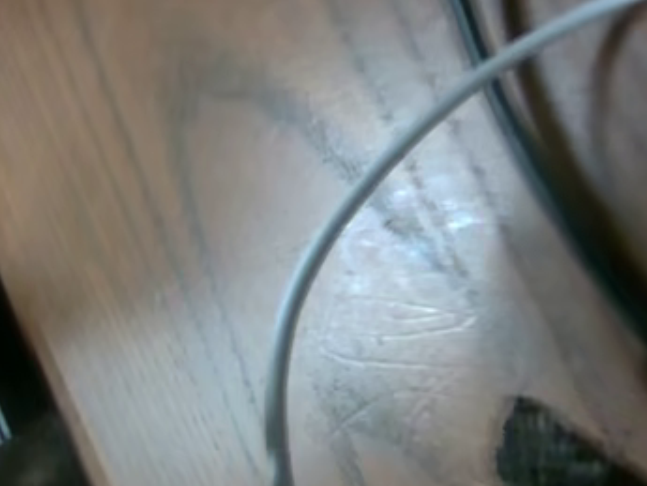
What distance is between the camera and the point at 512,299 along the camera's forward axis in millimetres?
121

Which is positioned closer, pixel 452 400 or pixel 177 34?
pixel 452 400

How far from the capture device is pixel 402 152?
12.8 cm

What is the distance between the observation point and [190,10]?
156 millimetres

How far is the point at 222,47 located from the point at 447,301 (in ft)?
0.27

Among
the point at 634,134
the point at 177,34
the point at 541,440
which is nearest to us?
the point at 634,134

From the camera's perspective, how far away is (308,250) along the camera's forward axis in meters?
0.15

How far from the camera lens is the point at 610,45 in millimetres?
102

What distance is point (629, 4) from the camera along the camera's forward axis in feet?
0.32

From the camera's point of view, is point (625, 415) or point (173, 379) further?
point (173, 379)

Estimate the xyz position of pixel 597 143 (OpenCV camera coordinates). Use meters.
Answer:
(0.045, -0.017, 0.106)

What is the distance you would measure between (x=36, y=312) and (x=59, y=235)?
4.6 centimetres

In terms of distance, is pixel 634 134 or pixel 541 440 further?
pixel 541 440

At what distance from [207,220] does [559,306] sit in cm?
9.4

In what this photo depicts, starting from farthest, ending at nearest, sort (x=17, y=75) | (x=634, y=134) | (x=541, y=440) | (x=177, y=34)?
(x=17, y=75) > (x=177, y=34) > (x=541, y=440) > (x=634, y=134)

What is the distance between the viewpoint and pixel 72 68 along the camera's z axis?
194mm

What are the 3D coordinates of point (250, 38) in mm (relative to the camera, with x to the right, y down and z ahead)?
(-18, -49, 146)

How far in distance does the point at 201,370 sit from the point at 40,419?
118 millimetres

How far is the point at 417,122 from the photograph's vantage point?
0.409 ft

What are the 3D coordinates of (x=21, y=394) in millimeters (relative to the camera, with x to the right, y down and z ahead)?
(-132, 67, 254)

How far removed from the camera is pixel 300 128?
14.2 cm

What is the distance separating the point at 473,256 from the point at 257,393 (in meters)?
0.08

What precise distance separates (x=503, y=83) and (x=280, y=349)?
0.09m
